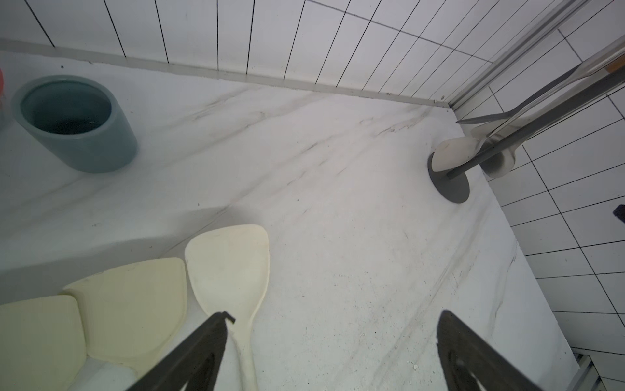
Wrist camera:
Input: How far from the tips of my gripper is the teal cup?
Options: 21.3 inches | 14.0 inches
Output: 14.0 inches
